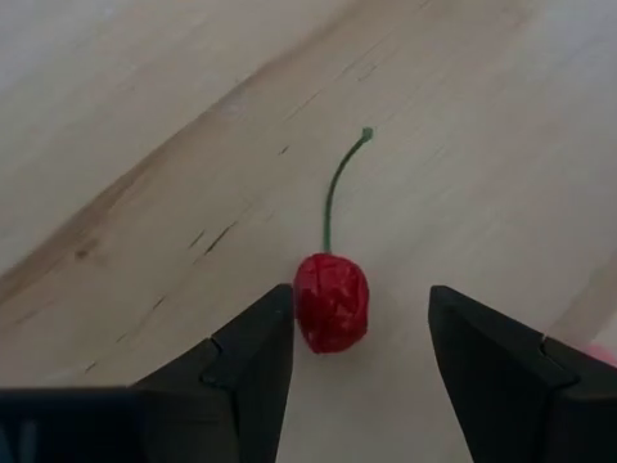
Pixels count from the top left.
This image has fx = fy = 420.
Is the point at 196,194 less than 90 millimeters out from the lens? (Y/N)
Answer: N.
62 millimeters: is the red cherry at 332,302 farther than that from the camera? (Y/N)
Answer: Y.
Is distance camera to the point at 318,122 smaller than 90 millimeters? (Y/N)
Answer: N.
